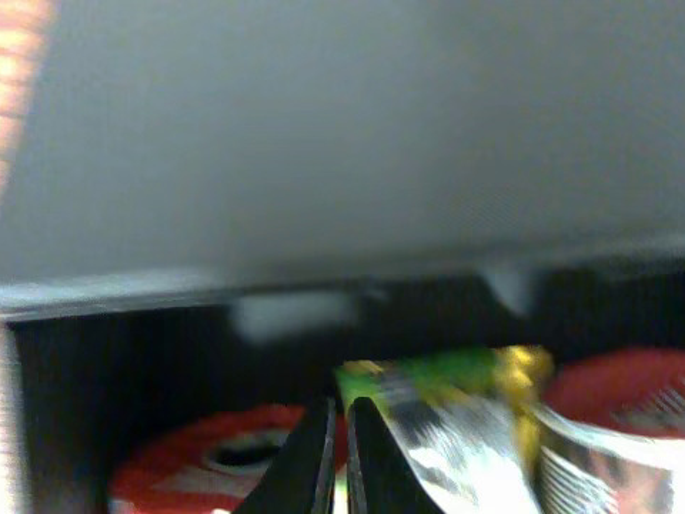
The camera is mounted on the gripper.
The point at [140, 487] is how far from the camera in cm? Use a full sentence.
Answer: The distance from the camera to the point at [140, 487] is 11.1 centimetres.
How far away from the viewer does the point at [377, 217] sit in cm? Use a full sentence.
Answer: The z-distance from the camera to the point at [377, 217] is 9.0 centimetres.
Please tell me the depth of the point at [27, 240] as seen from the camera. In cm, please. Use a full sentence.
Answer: In camera coordinates, the point at [27, 240] has a depth of 8.9 centimetres.
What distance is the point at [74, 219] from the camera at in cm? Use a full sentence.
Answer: The depth of the point at [74, 219] is 9.1 centimetres.
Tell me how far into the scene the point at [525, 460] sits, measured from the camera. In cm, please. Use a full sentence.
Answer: The point at [525, 460] sits 12.5 centimetres from the camera.
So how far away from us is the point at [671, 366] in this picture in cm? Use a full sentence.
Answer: Seen from the camera, the point at [671, 366] lies at a depth of 13.5 centimetres.
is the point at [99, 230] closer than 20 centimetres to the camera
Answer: yes
